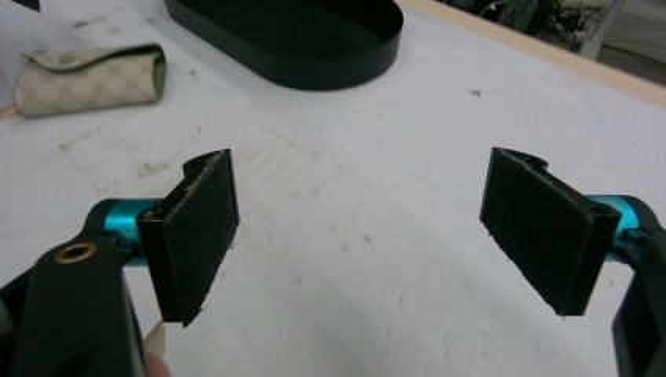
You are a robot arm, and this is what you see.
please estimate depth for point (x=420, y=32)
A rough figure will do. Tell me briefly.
It's about 0.36 metres away.
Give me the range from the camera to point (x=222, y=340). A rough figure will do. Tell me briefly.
Approximately 0.16 metres.
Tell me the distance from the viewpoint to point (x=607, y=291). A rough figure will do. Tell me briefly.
Maybe 0.19 metres.
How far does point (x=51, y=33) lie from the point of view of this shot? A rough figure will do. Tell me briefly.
Point (x=51, y=33) sits about 0.35 metres away.
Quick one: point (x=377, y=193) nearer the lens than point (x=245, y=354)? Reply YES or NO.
NO
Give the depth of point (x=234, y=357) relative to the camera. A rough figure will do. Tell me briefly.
0.16 metres.
